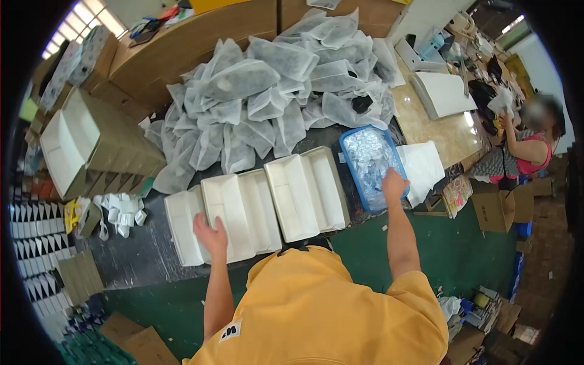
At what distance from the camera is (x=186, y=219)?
707 millimetres

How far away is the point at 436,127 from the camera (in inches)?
31.22

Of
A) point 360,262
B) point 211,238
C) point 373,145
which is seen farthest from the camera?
point 360,262

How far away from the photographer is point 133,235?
729 mm

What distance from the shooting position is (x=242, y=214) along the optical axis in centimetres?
66.4

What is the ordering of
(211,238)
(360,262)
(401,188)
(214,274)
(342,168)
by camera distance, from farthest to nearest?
(360,262) → (342,168) → (401,188) → (211,238) → (214,274)

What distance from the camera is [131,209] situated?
724 mm

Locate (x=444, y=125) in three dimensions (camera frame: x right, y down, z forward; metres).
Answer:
(0.895, -0.391, 0.796)

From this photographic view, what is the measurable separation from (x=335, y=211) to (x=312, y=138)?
32.5 cm

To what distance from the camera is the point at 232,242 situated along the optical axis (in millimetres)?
681

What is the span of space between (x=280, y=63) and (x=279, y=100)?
5.81 inches

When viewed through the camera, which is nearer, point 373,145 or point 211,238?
point 211,238

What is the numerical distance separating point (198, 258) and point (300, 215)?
0.494 m

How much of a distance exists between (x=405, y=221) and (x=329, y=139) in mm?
467

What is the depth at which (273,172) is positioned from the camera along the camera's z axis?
2.358 feet

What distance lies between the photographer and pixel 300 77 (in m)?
0.576

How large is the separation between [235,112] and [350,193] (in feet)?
1.824

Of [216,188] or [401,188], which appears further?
[216,188]

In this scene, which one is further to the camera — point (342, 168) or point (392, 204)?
point (342, 168)

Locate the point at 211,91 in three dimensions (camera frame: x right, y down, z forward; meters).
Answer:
(-0.288, -0.339, 0.530)

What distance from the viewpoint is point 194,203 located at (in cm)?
69.9

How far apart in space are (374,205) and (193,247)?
784mm

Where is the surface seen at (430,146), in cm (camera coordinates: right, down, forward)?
(69.2, -22.3, 75.2)
